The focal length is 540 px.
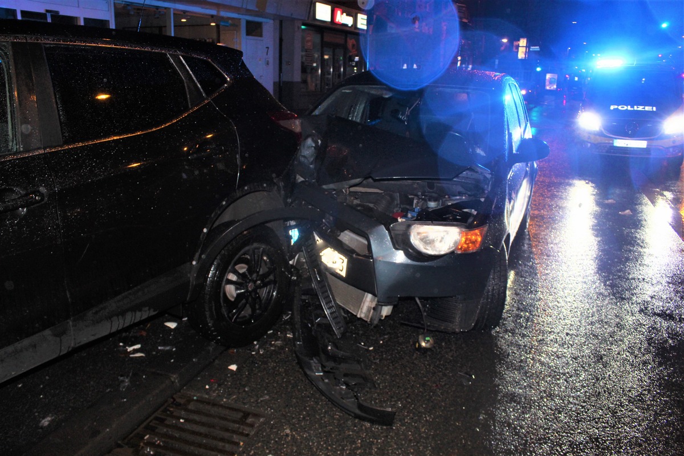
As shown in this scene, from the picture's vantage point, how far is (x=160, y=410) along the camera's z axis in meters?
3.07

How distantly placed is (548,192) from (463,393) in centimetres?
704

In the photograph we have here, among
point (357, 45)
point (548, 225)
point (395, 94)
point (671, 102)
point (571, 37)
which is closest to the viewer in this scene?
point (395, 94)

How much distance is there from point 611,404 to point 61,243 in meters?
3.23

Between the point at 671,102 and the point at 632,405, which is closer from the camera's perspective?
the point at 632,405

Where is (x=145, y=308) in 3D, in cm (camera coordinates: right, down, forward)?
(-108, 44, 296)

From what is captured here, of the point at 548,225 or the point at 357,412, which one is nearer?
the point at 357,412

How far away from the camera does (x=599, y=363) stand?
150 inches

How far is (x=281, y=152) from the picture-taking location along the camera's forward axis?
378 cm

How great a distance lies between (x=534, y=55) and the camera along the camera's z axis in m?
45.7

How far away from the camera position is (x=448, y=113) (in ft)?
16.6

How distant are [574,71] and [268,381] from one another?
37739 millimetres

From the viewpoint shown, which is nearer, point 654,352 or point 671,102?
point 654,352

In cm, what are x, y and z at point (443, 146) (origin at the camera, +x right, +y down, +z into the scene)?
(83, -66, 442)

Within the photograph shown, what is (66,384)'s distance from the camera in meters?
3.29

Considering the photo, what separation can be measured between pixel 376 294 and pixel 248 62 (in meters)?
16.6

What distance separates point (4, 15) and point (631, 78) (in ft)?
45.2

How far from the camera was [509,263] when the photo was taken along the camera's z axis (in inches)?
229

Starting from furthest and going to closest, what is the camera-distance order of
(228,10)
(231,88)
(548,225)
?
(228,10) → (548,225) → (231,88)

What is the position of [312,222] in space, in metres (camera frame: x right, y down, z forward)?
(-0.21, -0.04, 3.92)

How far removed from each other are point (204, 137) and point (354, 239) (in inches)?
46.3

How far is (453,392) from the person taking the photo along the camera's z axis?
11.0 ft

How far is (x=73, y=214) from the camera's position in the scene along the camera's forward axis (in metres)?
2.50
